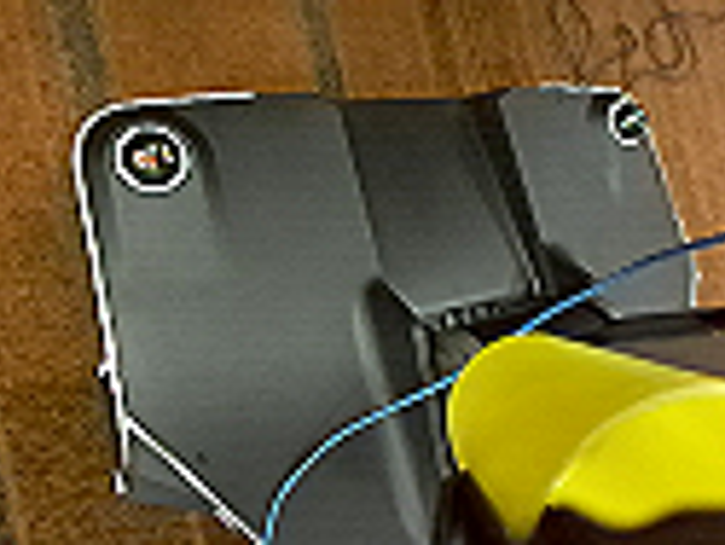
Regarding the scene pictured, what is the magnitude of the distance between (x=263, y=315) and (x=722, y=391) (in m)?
0.355

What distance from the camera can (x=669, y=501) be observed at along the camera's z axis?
0.131 metres

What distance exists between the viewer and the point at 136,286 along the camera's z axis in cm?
40.7

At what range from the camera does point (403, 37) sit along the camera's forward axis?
0.858 meters

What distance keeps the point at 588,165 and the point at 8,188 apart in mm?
682

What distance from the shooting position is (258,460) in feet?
1.314

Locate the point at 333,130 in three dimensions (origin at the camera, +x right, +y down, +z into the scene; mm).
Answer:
(-26, -132, 491)

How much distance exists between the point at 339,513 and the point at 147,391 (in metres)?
0.170

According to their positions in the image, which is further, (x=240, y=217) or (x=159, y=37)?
(x=159, y=37)

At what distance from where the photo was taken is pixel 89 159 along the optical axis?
41.3cm

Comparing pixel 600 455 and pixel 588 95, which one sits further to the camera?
pixel 588 95

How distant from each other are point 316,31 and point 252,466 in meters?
0.651

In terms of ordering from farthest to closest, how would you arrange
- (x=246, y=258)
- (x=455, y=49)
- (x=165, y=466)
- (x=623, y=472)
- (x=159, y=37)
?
(x=455, y=49) > (x=159, y=37) > (x=246, y=258) > (x=165, y=466) > (x=623, y=472)

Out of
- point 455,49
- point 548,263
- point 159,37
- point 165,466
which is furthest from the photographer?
point 455,49

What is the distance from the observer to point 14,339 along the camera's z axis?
63.3 cm

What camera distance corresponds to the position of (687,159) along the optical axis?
110.0 centimetres

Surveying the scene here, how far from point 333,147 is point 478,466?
39.4 centimetres

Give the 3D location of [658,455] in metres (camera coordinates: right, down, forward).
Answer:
(0.079, 0.049, 0.136)

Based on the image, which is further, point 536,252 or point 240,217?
point 536,252

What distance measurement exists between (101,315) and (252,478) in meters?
0.165

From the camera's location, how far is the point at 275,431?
408 millimetres

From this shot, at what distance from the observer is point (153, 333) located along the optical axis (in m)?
0.403

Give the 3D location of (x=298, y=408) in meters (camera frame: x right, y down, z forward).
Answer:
(-0.050, 0.107, 0.417)
